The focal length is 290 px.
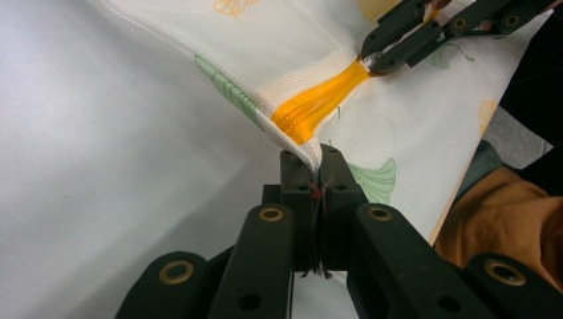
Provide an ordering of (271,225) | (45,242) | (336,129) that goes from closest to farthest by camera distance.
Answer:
(271,225) < (45,242) < (336,129)

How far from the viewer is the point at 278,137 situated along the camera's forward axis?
96 millimetres

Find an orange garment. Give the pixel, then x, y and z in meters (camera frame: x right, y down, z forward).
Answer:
(503, 225), at (0.190, 0.056, 0.241)

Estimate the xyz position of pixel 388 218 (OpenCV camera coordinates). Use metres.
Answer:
(0.026, 0.014, 0.069)

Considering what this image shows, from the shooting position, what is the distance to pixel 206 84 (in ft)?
0.42

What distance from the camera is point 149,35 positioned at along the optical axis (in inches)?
4.64

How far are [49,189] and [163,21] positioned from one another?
84 millimetres

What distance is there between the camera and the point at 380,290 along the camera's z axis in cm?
6.1

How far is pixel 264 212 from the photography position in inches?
2.88

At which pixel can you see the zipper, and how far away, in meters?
(325, 100), 0.153 meters

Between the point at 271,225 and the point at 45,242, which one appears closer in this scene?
the point at 271,225

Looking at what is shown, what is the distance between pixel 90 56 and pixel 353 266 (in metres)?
0.13

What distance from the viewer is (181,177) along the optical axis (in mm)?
114

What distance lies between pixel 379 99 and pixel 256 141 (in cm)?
9.3

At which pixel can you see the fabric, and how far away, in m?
[279,45], 0.165 m

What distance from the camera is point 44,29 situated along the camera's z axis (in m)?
0.12

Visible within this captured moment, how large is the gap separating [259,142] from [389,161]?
77mm

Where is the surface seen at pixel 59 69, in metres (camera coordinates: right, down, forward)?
(-0.088, -0.036, 0.114)

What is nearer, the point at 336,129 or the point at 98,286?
the point at 98,286

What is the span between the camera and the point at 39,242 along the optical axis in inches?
3.50
